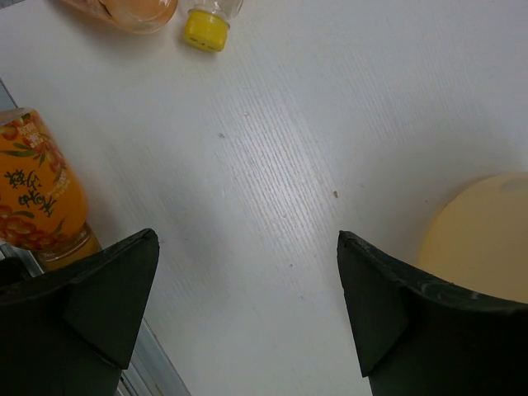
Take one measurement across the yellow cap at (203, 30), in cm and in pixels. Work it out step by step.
Actual size ~ 3.1 cm
Endpoints: (185, 25), (226, 37)
Size in the image = sqrt((226 - 185)**2 + (37 - 25)**2) = 43 px
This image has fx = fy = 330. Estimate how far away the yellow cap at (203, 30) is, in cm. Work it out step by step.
Depth = focal length * actual size / size in the image = 330 * 3.1 / 43 = 23.8 cm
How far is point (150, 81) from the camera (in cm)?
26.5
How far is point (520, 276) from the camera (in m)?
0.214
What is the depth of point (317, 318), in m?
0.314
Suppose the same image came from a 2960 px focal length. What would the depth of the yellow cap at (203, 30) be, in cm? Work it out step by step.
Depth = focal length * actual size / size in the image = 2960 * 3.1 / 43 = 213.4 cm
